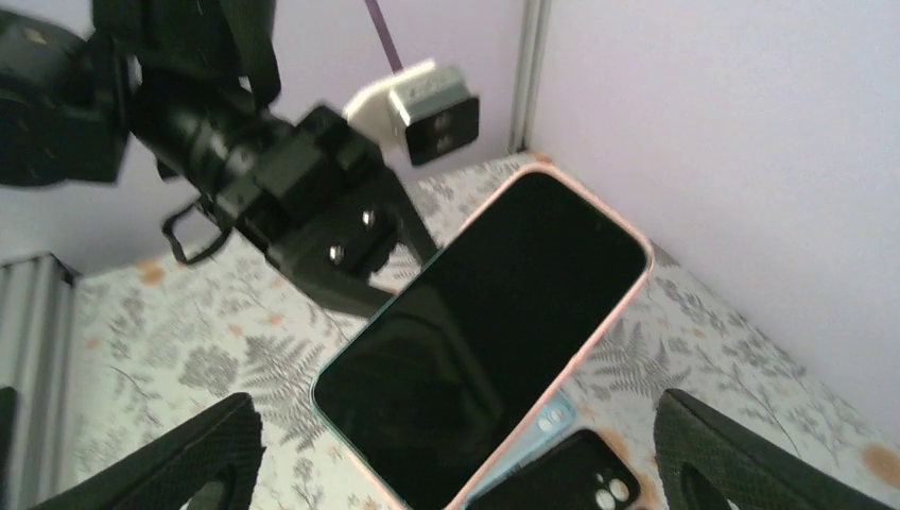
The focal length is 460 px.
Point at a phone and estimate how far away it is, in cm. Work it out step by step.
Location: (432, 390)
Opposite edges: (364, 469), (595, 198)
Apparent size = sqrt((595 - 364)**2 + (469 - 198)**2) = 356 px
Physical size ~ 15.0 cm
Depth = focal length * physical size / apparent size = 460 * 15.0 / 356 = 19.4 cm
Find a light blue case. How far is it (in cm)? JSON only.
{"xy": [548, 425], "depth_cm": 44.5}
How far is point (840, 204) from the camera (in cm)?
41.8
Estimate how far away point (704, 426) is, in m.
0.076
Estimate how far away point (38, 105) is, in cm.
18.7
